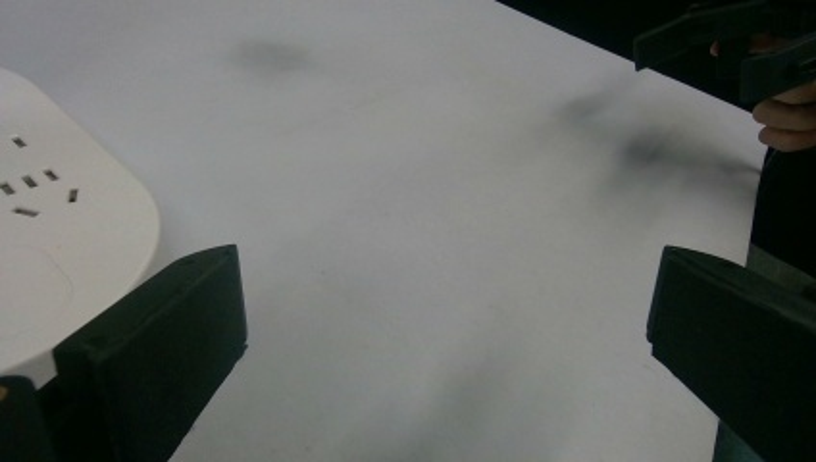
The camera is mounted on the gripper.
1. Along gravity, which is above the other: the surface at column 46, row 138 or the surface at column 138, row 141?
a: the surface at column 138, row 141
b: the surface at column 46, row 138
b: the surface at column 46, row 138
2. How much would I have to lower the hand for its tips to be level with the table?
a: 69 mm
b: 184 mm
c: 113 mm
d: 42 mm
a: 69 mm
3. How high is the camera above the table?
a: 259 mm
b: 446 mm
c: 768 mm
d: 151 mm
d: 151 mm
